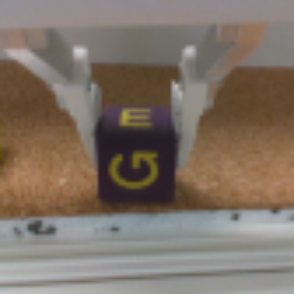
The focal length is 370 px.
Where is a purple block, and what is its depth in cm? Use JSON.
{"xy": [120, 145], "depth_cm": 16.8}
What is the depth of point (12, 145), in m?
0.244
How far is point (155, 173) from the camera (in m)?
0.178
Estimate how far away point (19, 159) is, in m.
0.227
